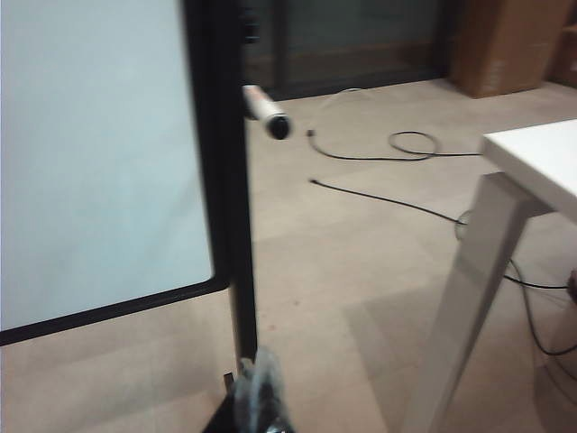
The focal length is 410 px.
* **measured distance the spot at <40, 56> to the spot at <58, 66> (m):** 0.010
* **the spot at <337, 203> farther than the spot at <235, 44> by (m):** 1.374
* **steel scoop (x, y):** steel scoop not visible
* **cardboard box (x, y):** <505, 46>
